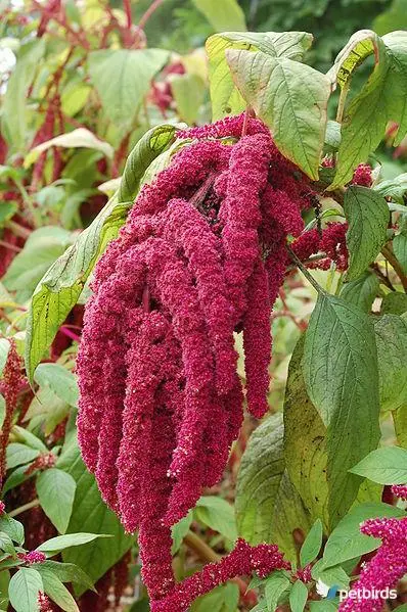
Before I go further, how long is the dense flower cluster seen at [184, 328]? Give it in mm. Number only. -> 280
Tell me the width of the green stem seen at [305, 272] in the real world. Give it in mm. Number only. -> 3
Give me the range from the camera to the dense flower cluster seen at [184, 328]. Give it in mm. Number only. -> 717
